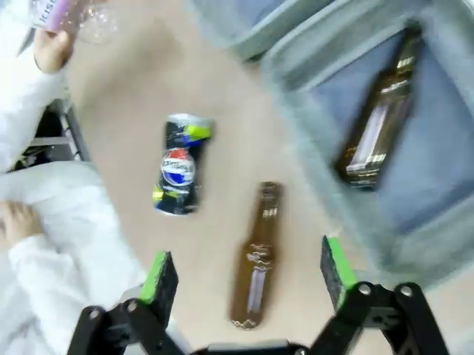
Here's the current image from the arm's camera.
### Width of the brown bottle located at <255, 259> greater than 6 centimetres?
no

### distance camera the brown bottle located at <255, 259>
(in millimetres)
307 millimetres

